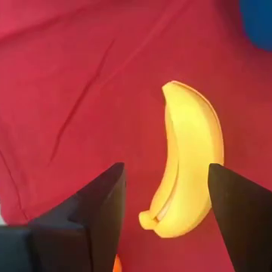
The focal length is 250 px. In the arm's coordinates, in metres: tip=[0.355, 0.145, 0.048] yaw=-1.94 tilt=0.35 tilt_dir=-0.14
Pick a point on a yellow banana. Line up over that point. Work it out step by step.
Yellow banana: at (186, 159)
Spot straight below the gripper: (171, 166)
Gap right in the image ≈ 0.008 m
Gap up in the image ≈ 0.004 m
Image right, in the arm's axes = (cos(yaw), sin(yaw)) = (cos(-1.94), sin(-1.94)) = (-0.361, -0.933)
Image up, in the arm's axes = (-sin(yaw), cos(yaw)) = (0.933, -0.361)
Move = gap right × image right + gap up × image up = 0.008 × (-0.361, -0.933) + 0.004 × (0.933, -0.361) = (0.001, -0.009) m
Target = tip + move = (0.355, 0.145) + (0.001, -0.009) = (0.356, 0.136) m
Distance to move = √(0.001² + (-0.009)²) = 0.009 m
Already lined up (within 0.02 m)? 0.009 < 0.02, so yes
